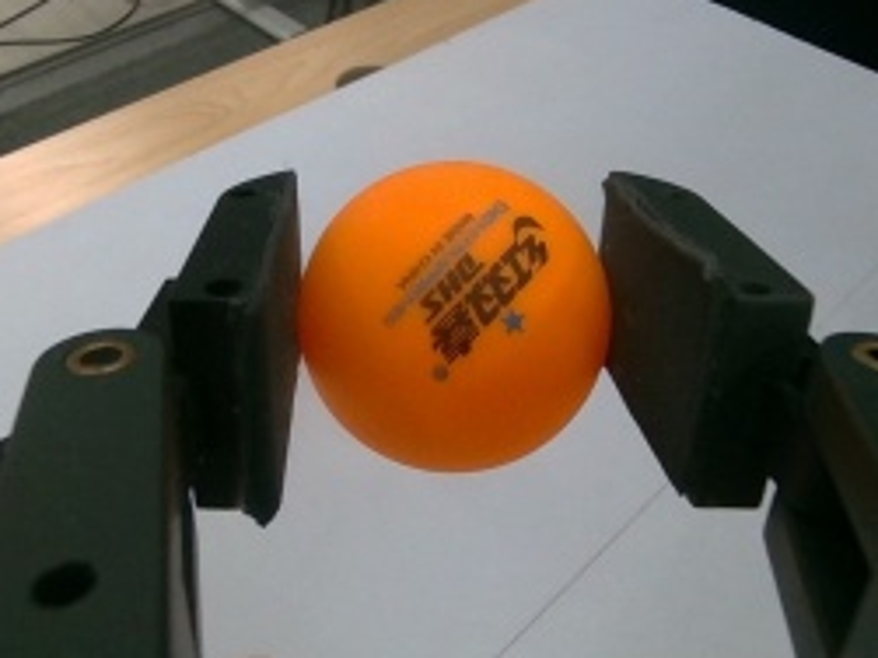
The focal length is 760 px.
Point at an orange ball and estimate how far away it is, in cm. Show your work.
Location: (456, 288)
Edge pixels: (452, 162), (452, 470)
Apparent size = 470 − 162 = 308 px
Actual size ≈ 4.4 cm
Depth = focal length × actual size ÷ apparent size = 760 × 4.4 ÷ 308 = 10.9 cm
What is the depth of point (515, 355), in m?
0.100
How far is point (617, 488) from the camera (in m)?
0.294
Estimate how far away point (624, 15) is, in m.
0.557
